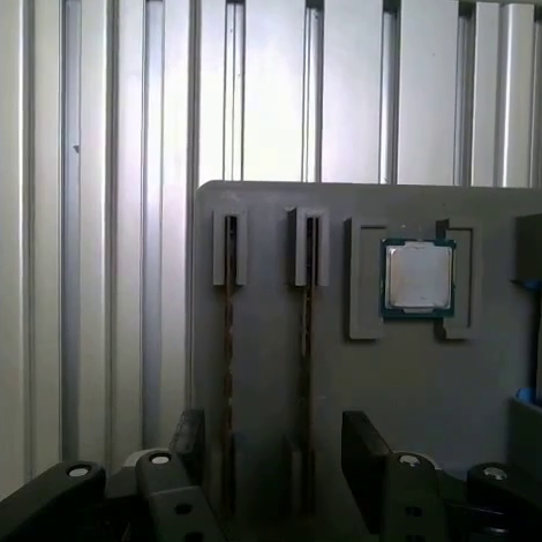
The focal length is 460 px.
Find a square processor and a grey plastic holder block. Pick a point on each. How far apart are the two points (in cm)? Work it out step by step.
Square processor: pixel (419, 265), depth ≈ 21.2 cm
Grey plastic holder block: pixel (465, 231), depth ≈ 21.5 cm
Difference across the image ≈ 2.9 cm
Depth difference = 21.5 − 21.2 = 0.3 cm
Straight-line distance = √(difference across the image² + depth difference²) = √(2.9² + 0.3²) = 2.9 cm
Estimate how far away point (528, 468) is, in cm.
21.7
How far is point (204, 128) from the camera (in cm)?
22.1
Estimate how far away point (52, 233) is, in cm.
21.8
